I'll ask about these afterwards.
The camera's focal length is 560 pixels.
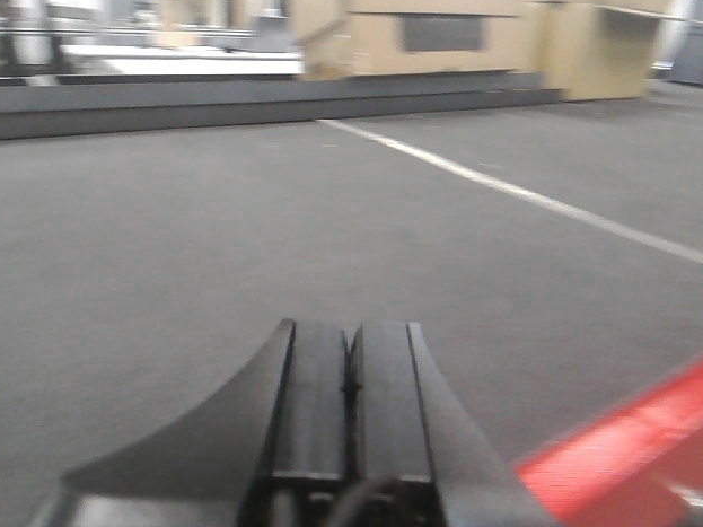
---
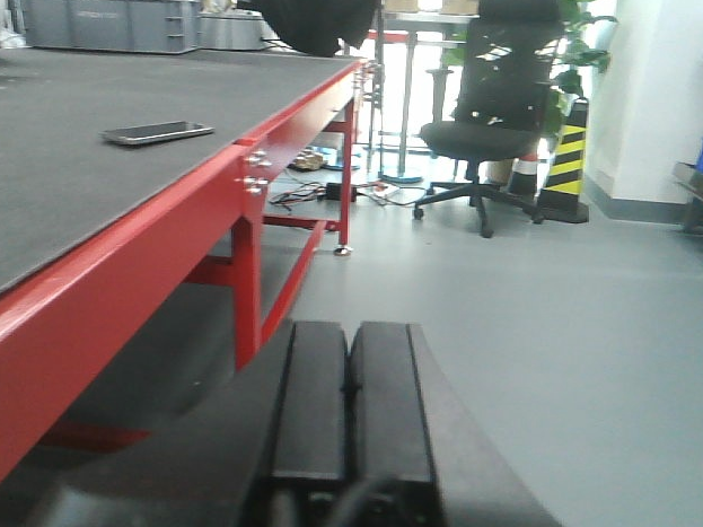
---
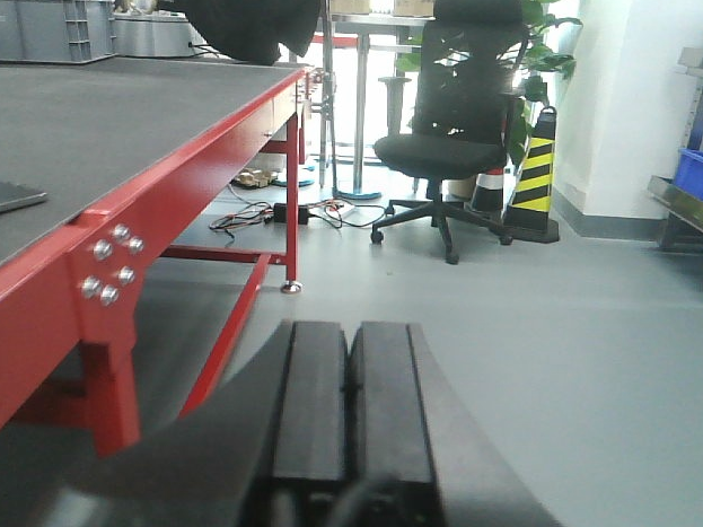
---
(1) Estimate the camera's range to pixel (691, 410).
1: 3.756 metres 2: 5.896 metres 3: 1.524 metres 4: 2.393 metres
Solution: 3
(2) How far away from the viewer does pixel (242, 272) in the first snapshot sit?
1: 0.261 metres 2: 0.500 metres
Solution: 2
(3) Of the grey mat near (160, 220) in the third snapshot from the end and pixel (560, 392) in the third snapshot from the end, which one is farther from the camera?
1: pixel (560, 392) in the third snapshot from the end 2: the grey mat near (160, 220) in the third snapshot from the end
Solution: 2
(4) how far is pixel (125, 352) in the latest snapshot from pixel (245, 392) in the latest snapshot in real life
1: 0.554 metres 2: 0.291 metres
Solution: 1
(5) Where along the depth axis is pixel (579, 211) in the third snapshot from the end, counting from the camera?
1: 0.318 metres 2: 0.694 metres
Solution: 2
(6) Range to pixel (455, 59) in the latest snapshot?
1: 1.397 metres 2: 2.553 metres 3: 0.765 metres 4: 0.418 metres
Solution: 2
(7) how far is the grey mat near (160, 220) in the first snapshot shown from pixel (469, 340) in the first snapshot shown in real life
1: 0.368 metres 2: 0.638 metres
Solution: 1
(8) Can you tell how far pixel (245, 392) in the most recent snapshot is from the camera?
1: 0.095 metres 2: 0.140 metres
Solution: 1
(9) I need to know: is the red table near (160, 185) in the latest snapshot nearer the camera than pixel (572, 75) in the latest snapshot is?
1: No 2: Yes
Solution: 2
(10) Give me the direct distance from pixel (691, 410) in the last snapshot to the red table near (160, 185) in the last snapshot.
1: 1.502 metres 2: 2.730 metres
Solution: 1
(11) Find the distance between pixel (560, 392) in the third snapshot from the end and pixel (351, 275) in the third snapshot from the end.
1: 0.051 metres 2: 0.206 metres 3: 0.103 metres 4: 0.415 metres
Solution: 2
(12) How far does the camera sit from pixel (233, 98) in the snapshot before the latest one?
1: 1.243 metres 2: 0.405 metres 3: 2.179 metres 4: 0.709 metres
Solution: 1
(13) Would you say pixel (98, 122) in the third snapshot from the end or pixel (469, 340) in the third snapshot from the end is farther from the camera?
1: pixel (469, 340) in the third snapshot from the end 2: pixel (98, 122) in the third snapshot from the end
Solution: 2
